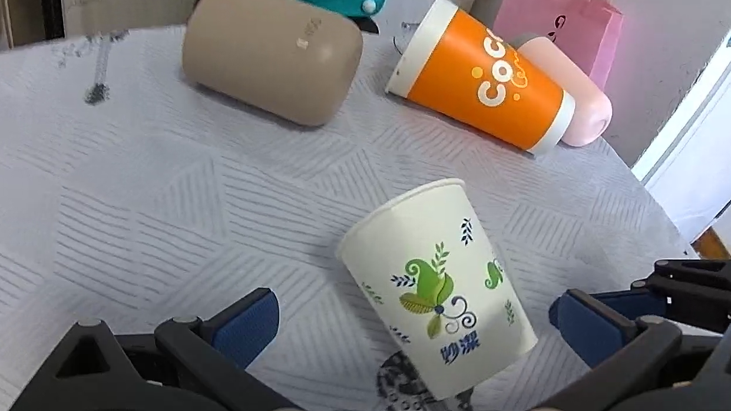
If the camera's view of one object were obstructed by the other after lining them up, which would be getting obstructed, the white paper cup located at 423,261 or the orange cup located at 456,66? the orange cup
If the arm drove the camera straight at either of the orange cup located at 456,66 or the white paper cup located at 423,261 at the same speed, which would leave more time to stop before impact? the orange cup
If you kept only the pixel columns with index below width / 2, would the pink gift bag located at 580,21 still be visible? no
